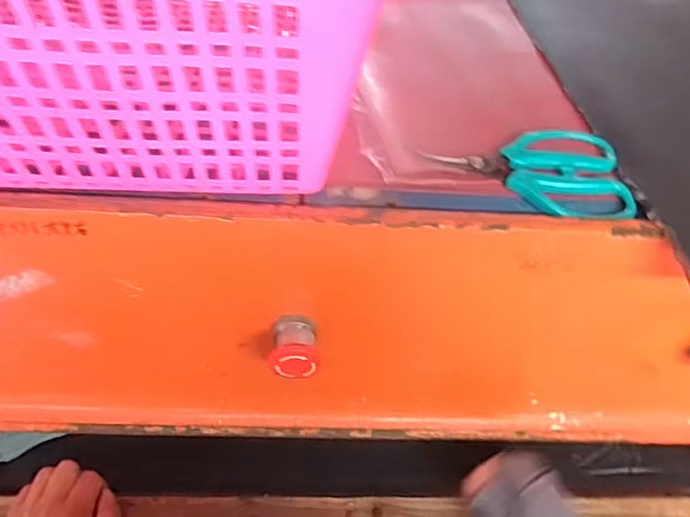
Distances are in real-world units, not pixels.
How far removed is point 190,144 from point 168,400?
0.273m

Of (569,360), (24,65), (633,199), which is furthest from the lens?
(569,360)

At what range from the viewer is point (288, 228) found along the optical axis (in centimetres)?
33.8

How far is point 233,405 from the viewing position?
0.495 metres

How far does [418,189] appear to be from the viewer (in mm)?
365

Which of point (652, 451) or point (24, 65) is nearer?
point (24, 65)

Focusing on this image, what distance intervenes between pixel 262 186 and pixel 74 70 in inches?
4.72

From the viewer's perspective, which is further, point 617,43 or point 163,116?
point 617,43

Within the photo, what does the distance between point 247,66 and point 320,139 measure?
64 mm

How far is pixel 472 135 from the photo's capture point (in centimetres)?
40.4

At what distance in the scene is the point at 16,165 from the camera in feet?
1.042

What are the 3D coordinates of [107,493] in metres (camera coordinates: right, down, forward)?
(-0.210, 0.208, 0.486)

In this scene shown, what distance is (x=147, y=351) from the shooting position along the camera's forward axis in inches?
17.52

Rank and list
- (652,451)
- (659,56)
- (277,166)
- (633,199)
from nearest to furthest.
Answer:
1. (277,166)
2. (633,199)
3. (659,56)
4. (652,451)

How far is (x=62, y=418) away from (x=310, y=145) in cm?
36.1

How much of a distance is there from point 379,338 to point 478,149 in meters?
0.167

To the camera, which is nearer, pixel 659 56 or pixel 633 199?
pixel 633 199

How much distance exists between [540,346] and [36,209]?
382mm

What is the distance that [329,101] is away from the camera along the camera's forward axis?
11.44 inches

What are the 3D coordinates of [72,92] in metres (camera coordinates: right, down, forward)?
(-0.134, -0.082, 0.272)

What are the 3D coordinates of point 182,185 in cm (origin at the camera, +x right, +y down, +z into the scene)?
(-9.8, -4.4, 33.4)

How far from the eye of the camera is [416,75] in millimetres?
436

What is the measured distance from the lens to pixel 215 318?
404 millimetres
